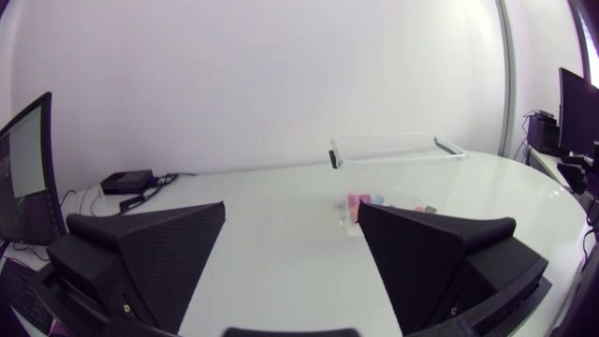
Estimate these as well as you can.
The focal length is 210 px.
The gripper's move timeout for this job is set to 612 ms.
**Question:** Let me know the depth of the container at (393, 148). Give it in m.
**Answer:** ~0.492 m.

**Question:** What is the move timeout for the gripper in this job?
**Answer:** The move timeout is 612 ms.

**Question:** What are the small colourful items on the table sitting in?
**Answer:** They are sitting in a clear, see-through container.

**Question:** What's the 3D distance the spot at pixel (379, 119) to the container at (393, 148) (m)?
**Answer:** ~0.334 m.

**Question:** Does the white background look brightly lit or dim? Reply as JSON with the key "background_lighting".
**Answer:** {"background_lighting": "bright"}

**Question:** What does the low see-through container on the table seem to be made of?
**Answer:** It seems to be made of clear plastic.

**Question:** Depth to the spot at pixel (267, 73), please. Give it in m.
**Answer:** ~0.698 m.

